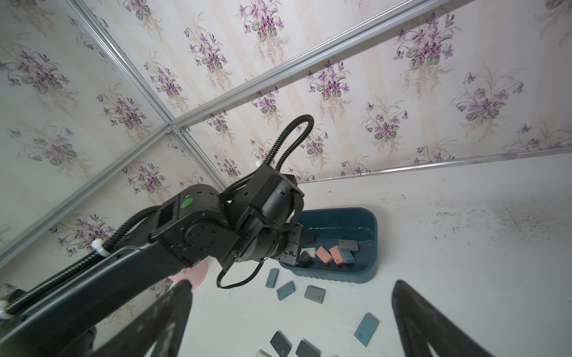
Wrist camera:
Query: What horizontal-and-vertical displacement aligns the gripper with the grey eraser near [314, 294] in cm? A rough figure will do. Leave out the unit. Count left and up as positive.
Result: -6, -34
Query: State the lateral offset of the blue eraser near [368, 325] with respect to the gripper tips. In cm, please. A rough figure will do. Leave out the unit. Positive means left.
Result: -15
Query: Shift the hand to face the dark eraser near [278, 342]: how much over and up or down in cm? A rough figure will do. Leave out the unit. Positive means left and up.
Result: 2, -40
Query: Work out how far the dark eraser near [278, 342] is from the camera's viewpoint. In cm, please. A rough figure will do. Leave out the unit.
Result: 43
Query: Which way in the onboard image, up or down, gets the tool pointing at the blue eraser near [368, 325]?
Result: down
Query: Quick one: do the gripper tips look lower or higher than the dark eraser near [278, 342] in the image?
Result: higher
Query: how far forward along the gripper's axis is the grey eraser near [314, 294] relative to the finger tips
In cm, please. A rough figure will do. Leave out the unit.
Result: 24
